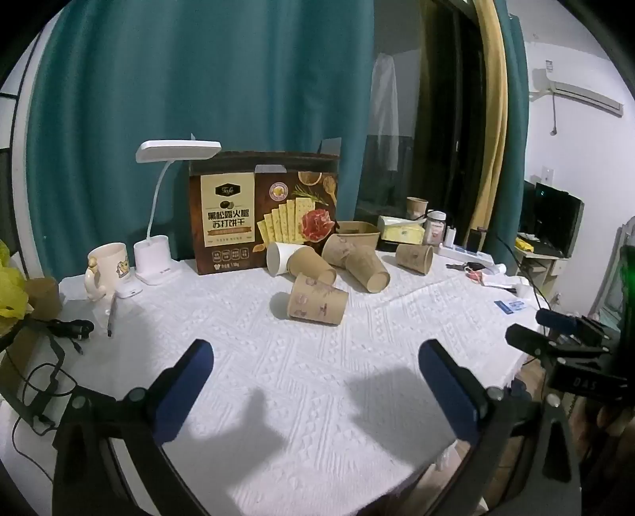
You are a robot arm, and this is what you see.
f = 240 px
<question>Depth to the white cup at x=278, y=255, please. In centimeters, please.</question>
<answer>It's about 48.6 cm away.</answer>
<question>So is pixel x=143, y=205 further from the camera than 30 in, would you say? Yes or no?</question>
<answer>No.</answer>
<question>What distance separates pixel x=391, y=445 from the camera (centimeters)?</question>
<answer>Estimated at 19.8 cm.</answer>
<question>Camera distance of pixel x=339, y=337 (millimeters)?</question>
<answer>356 mm, roughly.</answer>
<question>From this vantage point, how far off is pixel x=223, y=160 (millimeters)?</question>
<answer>Depth: 415 mm.</answer>
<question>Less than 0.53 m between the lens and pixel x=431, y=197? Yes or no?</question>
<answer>No.</answer>
